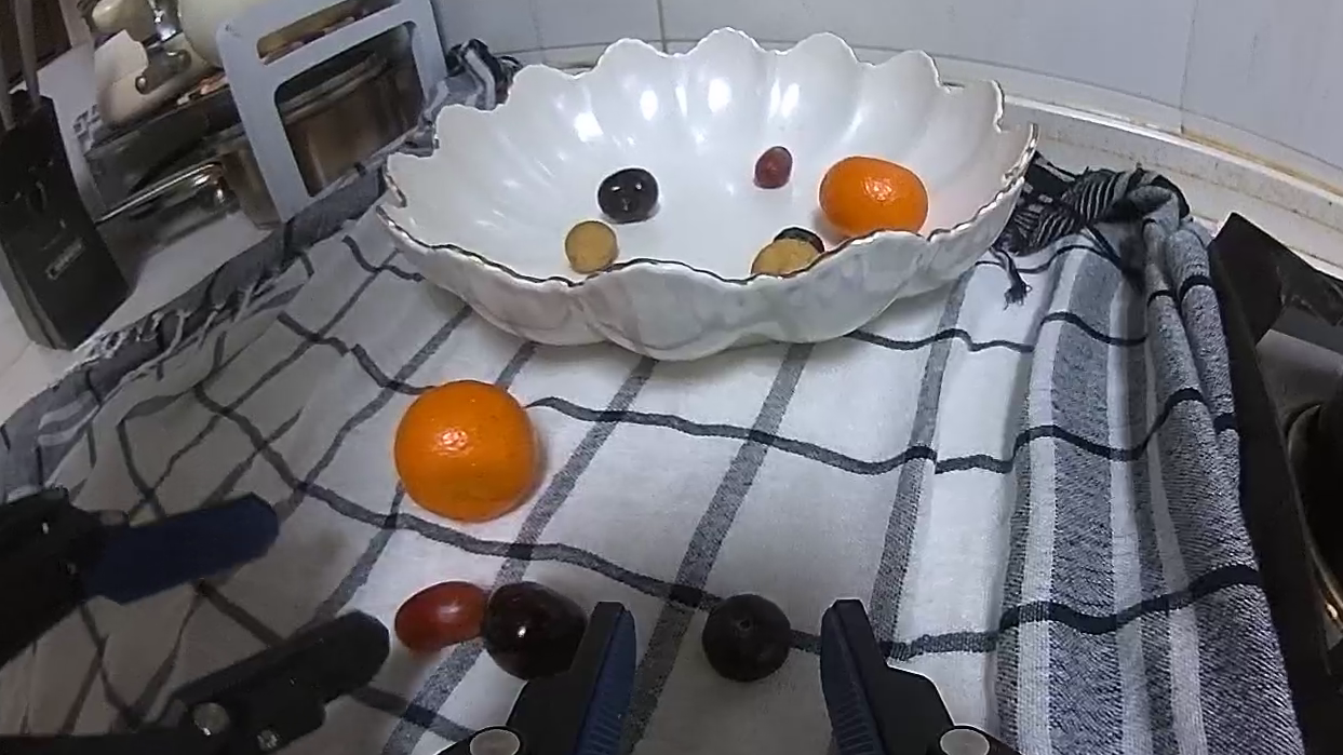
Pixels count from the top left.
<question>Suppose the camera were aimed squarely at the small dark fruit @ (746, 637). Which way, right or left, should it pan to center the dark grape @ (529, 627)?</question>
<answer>left</answer>
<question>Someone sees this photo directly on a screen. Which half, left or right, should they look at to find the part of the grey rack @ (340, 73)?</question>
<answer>left</answer>
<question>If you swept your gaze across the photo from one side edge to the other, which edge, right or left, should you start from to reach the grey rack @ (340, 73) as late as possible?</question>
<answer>right</answer>
